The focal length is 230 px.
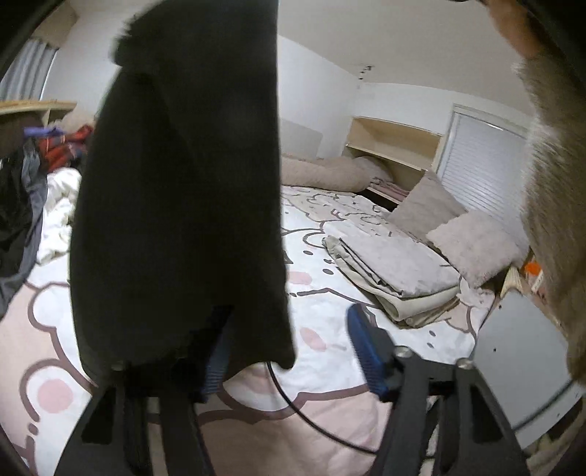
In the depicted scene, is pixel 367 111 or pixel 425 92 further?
pixel 367 111

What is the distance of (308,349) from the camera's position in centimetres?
27.6

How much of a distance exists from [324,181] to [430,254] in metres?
0.77

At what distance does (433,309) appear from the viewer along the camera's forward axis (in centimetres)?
39.5

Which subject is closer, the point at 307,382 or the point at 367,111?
the point at 307,382

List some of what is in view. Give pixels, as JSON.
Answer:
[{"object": "dark garment", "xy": [180, 190]}]

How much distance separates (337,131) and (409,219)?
938 mm

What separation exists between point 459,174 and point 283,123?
1.15 meters

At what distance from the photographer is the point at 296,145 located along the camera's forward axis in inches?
57.70

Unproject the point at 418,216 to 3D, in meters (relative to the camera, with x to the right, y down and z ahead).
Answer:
(0.685, -0.187, 1.058)

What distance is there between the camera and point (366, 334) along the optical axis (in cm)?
9.0

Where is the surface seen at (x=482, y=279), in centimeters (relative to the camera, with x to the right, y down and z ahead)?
(71.9, 10.8, 61.0)

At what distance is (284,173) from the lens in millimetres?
1182

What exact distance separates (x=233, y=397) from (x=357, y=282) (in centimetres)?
34.8

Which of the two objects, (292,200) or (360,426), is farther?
(292,200)

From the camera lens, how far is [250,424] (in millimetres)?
162

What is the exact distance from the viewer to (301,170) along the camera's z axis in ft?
4.08

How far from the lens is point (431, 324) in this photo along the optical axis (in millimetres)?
376
